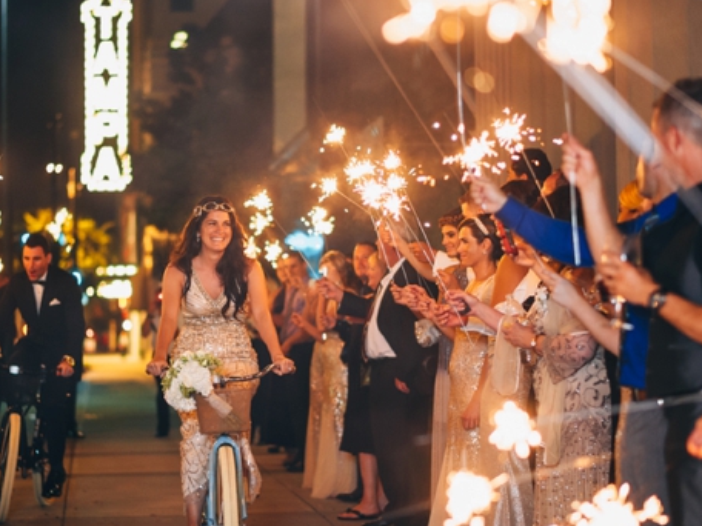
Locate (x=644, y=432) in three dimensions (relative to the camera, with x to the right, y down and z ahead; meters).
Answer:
(1.00, 0.58, 4.18)

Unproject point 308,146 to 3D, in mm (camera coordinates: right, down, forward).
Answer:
(-822, -2247, 23368)

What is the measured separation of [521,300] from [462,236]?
3.15 feet

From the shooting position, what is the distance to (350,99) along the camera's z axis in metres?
21.7

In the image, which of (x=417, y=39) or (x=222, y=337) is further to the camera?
(x=417, y=39)

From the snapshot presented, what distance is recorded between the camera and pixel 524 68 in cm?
1139

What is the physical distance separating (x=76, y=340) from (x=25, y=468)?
1370 mm

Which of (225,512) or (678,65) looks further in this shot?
(678,65)

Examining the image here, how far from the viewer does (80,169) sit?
5415cm

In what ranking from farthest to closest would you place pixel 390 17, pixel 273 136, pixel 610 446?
pixel 273 136 > pixel 390 17 > pixel 610 446

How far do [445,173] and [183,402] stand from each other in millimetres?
8987

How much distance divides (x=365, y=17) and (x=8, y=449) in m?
16.1

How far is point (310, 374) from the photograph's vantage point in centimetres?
1316

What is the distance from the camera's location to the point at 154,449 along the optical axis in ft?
51.1

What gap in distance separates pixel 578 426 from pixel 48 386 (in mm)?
6201

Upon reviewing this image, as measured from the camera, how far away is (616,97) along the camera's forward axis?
967cm

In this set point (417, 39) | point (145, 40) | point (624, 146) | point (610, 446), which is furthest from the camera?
point (145, 40)

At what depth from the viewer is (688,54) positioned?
841cm

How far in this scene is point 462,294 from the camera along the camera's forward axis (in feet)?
19.2

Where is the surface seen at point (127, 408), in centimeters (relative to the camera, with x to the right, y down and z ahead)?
(-443, 288, 2362)

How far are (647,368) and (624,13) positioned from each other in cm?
583

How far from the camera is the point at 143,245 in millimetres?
78318

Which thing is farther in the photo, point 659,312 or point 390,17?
point 390,17
